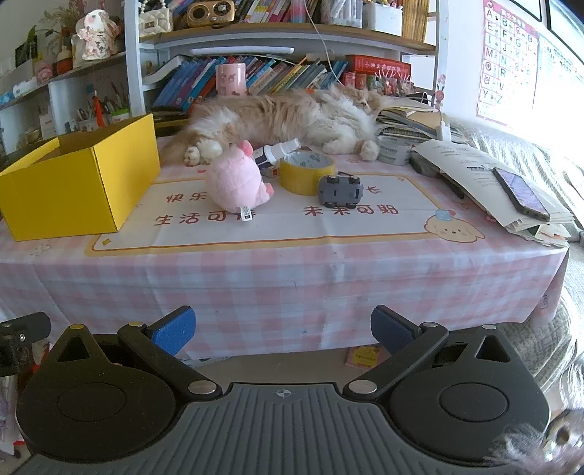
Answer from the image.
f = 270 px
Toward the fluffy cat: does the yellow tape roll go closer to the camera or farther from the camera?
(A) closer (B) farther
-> (B) farther
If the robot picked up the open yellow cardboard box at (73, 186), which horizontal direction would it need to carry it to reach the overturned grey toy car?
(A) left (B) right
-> (B) right
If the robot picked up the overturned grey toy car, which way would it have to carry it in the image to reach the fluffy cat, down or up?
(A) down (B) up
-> (B) up
